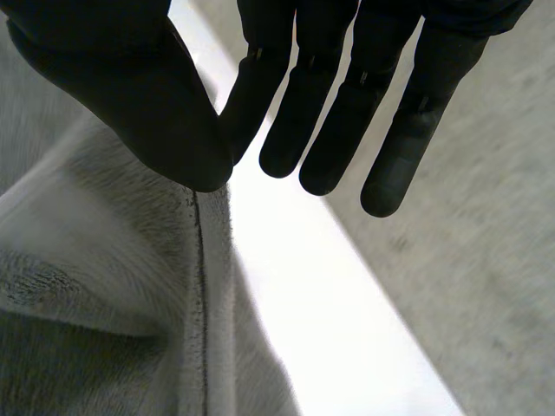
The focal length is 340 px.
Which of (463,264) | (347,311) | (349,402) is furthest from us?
(463,264)

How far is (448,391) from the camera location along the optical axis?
55.9 cm

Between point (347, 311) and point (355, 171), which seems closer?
point (347, 311)

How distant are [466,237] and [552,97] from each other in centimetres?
22.7

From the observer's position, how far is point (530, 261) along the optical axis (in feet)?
1.624

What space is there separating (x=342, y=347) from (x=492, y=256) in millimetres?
295

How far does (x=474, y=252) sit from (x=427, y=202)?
10.4 cm

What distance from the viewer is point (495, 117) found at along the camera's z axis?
0.506 meters

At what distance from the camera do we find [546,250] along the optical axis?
0.484 metres

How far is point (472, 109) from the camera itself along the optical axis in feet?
1.707

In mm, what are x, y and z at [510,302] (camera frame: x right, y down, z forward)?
(356, 146, 511)

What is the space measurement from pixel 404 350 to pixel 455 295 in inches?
4.94

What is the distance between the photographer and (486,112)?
1.675ft

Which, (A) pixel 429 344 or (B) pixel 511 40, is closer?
(B) pixel 511 40

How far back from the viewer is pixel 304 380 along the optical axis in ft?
1.036

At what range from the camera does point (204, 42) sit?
2.338ft

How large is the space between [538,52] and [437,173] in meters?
0.209

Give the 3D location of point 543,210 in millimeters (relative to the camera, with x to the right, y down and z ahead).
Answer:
(385, 7, 484)

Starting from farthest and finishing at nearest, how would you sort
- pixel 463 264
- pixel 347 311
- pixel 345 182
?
pixel 345 182, pixel 463 264, pixel 347 311

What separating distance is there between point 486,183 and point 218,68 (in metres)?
0.525

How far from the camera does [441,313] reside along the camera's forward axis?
56.1 centimetres

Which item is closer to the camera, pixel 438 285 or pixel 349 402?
pixel 349 402

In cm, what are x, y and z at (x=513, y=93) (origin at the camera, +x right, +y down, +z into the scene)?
(34.8, -16.3, 49.1)
